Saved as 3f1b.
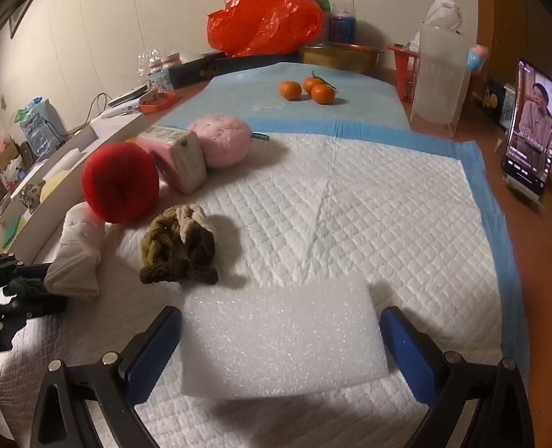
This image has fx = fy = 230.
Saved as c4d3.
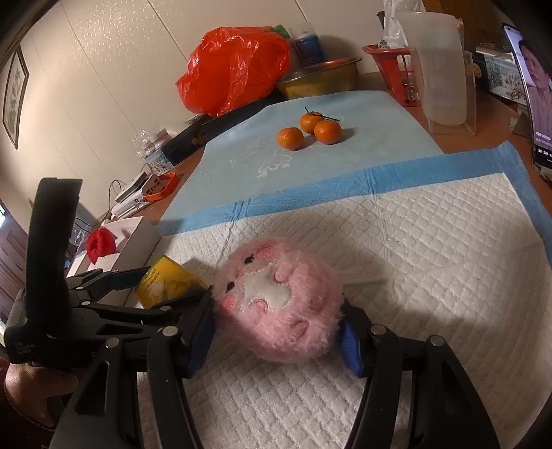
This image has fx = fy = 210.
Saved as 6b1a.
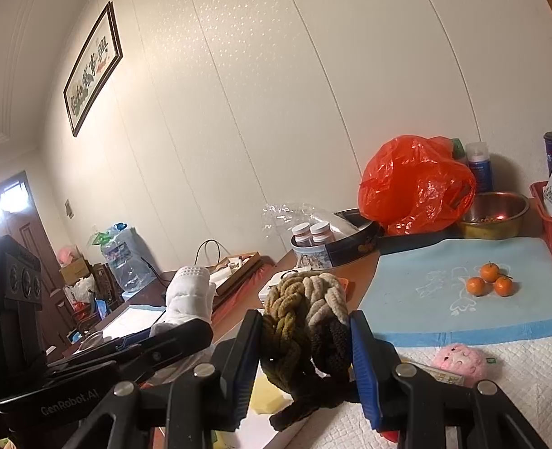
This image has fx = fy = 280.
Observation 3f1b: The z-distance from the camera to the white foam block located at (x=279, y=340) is nine centimetres.
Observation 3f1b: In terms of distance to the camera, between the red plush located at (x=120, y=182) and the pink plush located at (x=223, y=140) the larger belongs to the pink plush.
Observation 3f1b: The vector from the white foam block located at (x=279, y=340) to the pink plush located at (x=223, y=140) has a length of fifteen centimetres.
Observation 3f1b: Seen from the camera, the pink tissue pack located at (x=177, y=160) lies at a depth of sixteen centimetres.
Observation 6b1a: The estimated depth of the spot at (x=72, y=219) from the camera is two hundred sixty-four centimetres.
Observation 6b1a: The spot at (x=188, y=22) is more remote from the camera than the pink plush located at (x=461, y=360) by sixty-eight centimetres.
